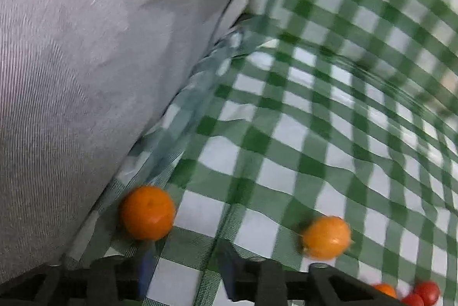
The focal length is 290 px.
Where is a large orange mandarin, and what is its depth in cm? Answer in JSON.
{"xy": [147, 211], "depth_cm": 18.8}
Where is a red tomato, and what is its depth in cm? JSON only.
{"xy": [422, 290], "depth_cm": 20.6}
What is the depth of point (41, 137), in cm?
11.4
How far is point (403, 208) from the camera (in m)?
0.262
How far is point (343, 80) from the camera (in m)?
0.361
